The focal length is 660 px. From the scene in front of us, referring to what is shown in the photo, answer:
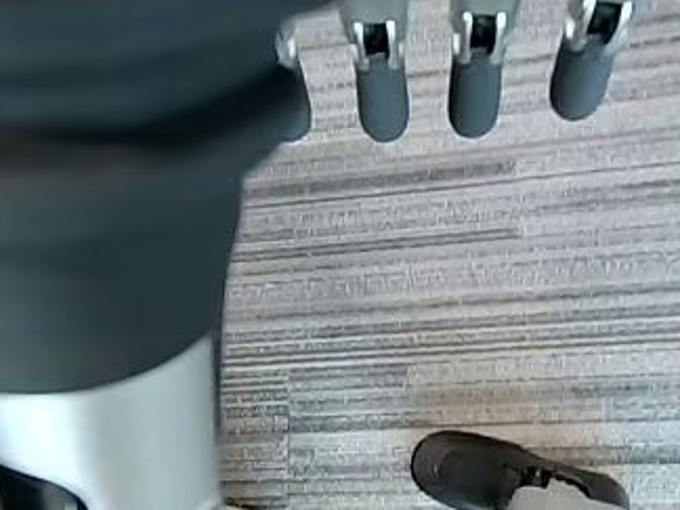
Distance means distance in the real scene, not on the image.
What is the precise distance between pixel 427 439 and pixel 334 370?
4.20 inches

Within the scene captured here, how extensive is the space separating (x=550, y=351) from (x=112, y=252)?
23.04 inches

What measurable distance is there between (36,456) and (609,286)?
0.60 m

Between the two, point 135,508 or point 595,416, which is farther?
point 595,416

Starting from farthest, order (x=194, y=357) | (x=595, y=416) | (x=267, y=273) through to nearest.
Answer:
(x=267, y=273)
(x=595, y=416)
(x=194, y=357)

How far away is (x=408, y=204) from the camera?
64.8 centimetres

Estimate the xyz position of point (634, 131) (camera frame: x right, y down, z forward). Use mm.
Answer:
(274, -115, 614)

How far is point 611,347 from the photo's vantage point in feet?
1.90

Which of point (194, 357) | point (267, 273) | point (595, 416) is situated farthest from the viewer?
point (267, 273)

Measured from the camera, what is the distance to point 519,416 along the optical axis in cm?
58.6

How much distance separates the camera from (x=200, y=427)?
0.227 feet

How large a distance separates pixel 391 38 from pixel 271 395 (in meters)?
0.51

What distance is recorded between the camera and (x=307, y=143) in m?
0.69

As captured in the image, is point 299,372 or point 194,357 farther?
point 299,372

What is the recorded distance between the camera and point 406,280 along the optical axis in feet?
2.08

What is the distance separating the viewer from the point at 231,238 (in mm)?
64

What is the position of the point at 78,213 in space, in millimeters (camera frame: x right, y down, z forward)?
(-19, -3, 48)

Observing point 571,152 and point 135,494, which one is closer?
point 135,494

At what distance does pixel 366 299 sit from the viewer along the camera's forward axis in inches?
25.10

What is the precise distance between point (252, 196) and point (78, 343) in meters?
0.64

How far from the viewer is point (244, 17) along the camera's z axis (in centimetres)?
5.1

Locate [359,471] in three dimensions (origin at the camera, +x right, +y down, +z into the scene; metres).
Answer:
(0.018, 0.199, 0.606)

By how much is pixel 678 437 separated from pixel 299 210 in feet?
1.31
